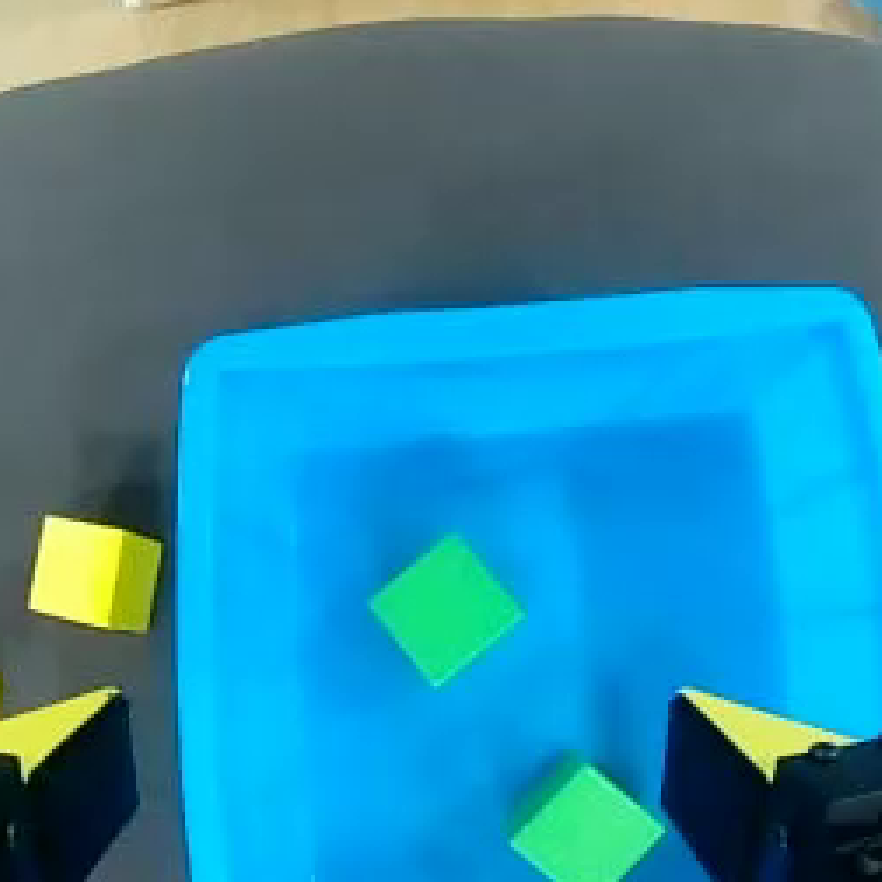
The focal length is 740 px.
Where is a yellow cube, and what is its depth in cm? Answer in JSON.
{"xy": [96, 575], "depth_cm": 20.1}
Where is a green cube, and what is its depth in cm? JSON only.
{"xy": [446, 607], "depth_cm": 18.3}
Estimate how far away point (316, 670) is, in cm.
21.4
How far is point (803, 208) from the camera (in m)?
0.245
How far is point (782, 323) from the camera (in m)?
0.158
